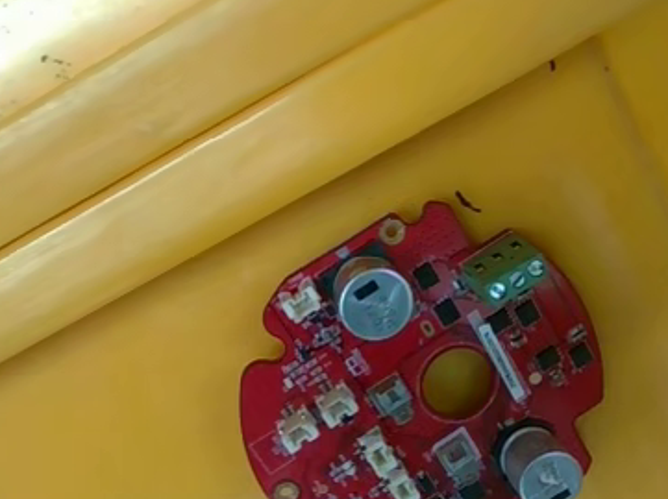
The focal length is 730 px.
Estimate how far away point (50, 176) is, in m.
0.106
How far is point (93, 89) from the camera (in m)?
0.103
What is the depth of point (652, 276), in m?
0.186
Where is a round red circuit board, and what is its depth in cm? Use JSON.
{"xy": [417, 396], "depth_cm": 17.8}
